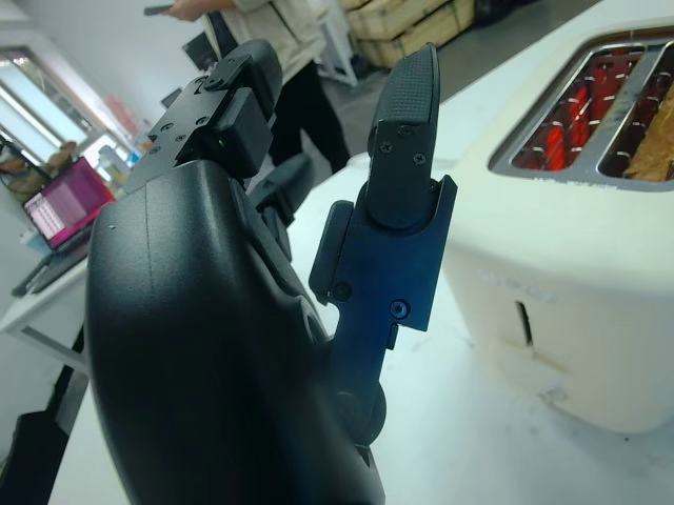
Relative to the camera, is the spot at pixel column 610, row 152 nearer than the spot at pixel column 125, row 83? Return a boolean.
True
Can you see the toast? Return a boolean.
True
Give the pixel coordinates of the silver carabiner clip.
I can't answer that: there isn't a silver carabiner clip in the photo.
